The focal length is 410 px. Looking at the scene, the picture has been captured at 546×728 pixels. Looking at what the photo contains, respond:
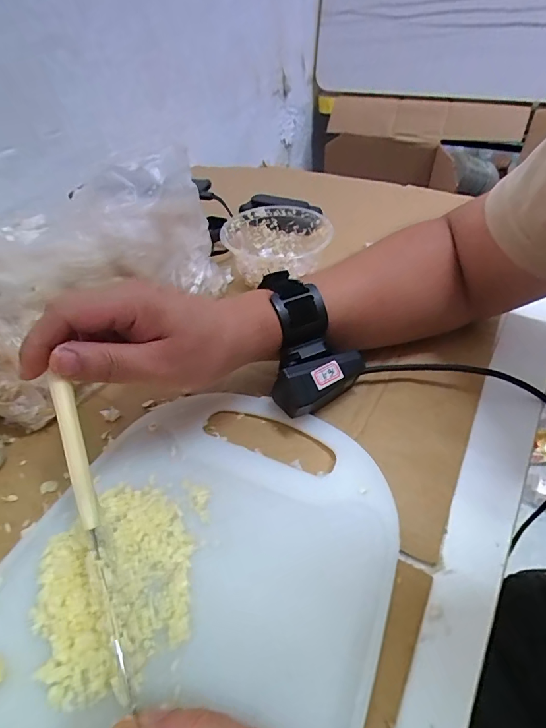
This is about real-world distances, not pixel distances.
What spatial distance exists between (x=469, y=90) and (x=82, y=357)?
3.418 feet

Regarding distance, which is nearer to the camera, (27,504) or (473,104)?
(27,504)

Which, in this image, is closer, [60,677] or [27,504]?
[60,677]

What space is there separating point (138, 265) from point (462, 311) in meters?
0.274

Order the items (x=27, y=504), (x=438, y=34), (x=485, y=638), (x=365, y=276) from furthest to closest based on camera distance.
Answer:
(x=438, y=34) → (x=365, y=276) → (x=27, y=504) → (x=485, y=638)

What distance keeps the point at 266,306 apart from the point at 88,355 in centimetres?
11.8

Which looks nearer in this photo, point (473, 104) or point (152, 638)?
point (152, 638)

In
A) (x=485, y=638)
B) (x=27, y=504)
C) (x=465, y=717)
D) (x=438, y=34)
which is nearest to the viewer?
(x=465, y=717)

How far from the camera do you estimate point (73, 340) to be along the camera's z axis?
0.737ft

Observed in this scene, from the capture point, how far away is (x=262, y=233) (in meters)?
0.451

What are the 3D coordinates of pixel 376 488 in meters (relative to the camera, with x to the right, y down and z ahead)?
(0.066, 0.080, 0.259)

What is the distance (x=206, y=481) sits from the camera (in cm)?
27.2

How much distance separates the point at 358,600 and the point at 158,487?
13.9cm

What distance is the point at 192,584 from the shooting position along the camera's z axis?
0.741 feet

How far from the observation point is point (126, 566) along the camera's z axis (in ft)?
0.756

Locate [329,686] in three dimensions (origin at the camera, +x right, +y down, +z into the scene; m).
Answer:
(0.027, 0.154, 0.194)

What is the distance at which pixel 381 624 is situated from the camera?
21.1 centimetres

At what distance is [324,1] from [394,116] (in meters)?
0.302

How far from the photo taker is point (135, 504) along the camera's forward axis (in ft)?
0.855

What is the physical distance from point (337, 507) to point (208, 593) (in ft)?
0.295

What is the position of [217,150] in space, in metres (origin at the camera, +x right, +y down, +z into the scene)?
(-0.114, -0.443, 0.844)

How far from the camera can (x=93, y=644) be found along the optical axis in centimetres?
20.2

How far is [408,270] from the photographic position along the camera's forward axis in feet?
1.029
